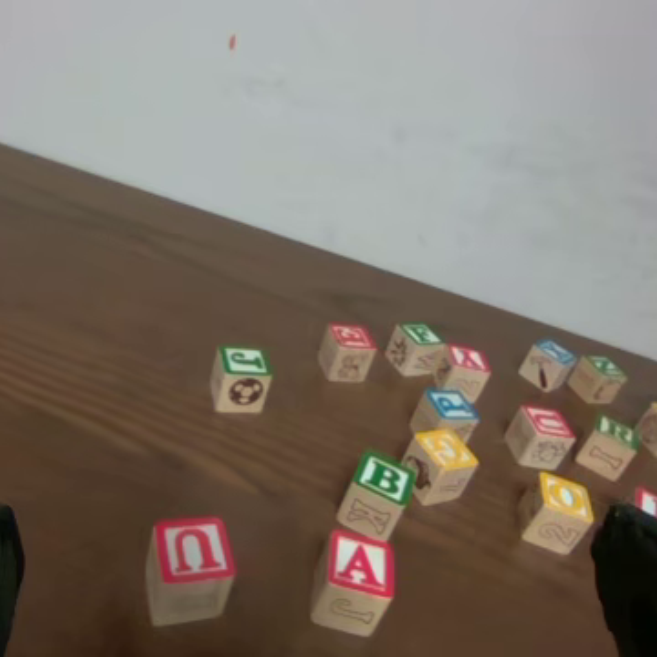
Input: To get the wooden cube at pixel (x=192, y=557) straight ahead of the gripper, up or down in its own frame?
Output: down
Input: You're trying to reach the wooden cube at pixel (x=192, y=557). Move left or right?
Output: left
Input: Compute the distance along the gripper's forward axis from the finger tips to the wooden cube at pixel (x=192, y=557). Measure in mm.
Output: 108
